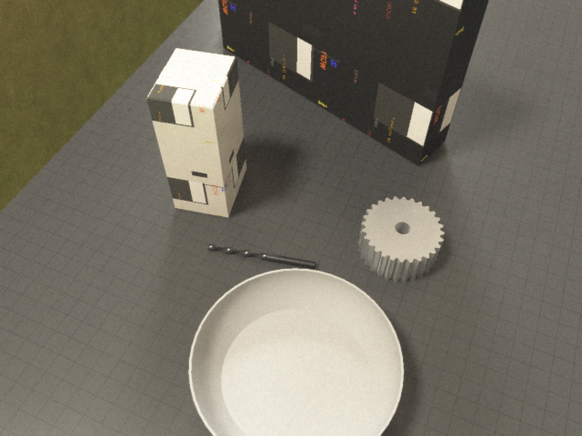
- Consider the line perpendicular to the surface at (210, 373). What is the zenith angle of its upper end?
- Around 47 deg
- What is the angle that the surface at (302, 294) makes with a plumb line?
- Around 41 deg
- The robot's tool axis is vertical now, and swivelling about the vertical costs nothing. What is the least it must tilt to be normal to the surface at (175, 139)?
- Around 90 deg
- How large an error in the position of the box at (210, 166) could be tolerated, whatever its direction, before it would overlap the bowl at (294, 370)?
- Around 2.4 inches
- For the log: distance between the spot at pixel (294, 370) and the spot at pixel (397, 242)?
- Around 3.5 inches
